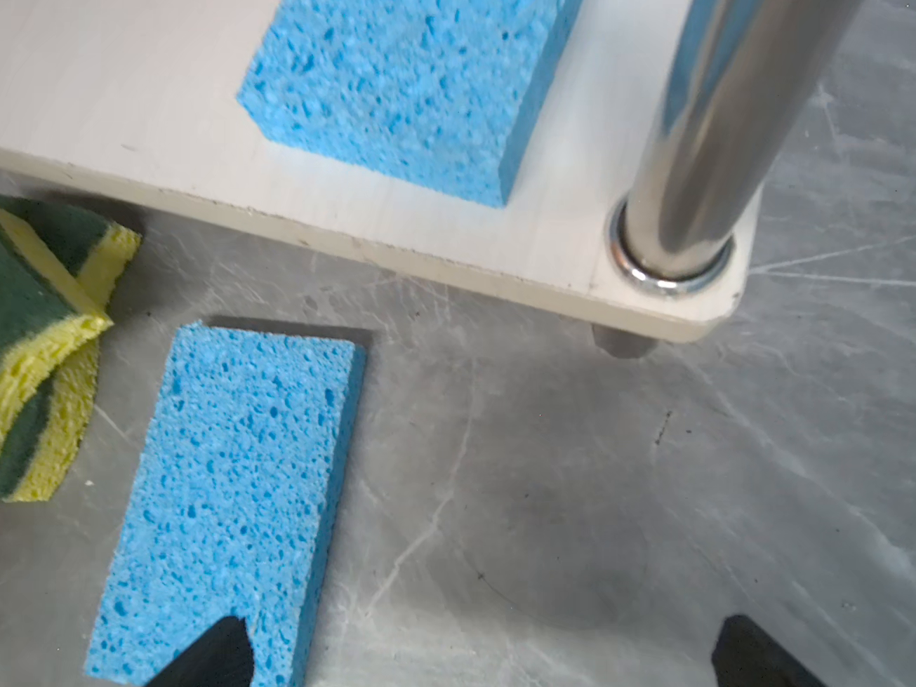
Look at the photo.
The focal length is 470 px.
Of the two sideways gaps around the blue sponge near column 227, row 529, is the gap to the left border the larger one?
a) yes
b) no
b) no
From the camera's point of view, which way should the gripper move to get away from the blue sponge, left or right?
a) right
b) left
a) right
